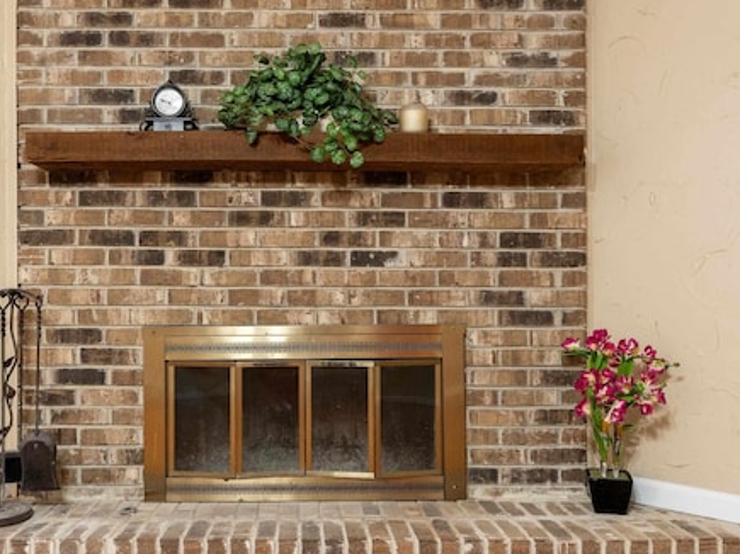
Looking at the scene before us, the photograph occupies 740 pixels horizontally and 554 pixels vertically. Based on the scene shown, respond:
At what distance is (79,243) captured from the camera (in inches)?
84.5

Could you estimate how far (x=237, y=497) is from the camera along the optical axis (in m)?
2.14

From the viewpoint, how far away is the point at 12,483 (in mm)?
2020

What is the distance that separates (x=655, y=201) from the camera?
2.24m

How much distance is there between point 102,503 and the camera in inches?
81.1

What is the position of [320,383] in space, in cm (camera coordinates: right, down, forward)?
(-18, 39, 224)

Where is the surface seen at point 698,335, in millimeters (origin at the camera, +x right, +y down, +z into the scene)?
(1060, 194, 2137)

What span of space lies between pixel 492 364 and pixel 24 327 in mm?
1697

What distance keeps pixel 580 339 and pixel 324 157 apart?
1142 millimetres

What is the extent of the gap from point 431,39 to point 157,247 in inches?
49.4

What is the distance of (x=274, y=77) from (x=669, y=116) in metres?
1.34

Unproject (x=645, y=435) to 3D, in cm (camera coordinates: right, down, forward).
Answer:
(95, 56, 225)

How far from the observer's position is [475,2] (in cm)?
235

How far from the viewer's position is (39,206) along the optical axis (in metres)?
2.14

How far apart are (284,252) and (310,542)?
3.25 feet

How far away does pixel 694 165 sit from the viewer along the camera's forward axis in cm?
216

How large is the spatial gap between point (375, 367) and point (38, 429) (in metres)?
1.19

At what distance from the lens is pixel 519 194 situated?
2354 millimetres
